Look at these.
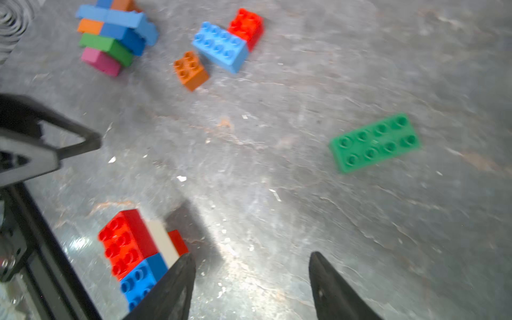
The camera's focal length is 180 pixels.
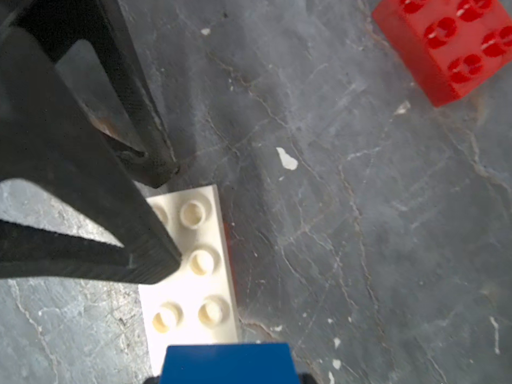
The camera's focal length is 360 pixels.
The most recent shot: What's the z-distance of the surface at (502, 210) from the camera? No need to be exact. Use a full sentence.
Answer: The depth of the surface at (502, 210) is 7 inches.
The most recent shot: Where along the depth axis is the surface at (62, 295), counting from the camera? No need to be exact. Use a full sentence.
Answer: The estimated depth of the surface at (62, 295) from the camera is 6 inches.
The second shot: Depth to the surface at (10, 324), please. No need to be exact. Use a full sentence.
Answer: The picture puts the surface at (10, 324) at a depth of 6 inches.
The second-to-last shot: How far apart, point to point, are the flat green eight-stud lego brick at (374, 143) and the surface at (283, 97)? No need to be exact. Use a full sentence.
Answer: The distance separating the flat green eight-stud lego brick at (374, 143) and the surface at (283, 97) is roughly 4 inches.
